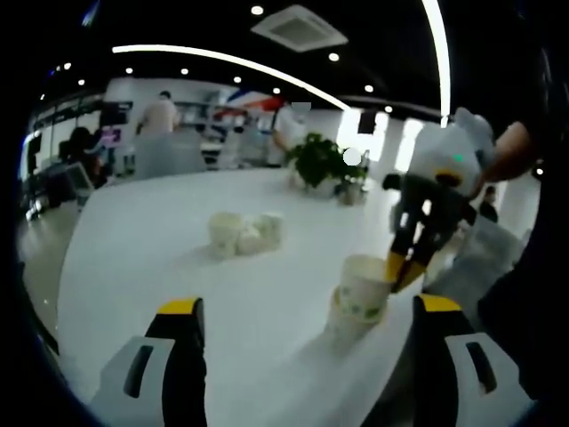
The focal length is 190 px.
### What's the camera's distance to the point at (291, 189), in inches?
38.9

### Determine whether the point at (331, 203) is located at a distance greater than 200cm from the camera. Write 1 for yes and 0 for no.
0

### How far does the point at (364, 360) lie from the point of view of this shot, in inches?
8.3

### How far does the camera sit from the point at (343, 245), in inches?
21.0

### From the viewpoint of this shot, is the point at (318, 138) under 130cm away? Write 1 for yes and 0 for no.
1

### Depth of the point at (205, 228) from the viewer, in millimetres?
467

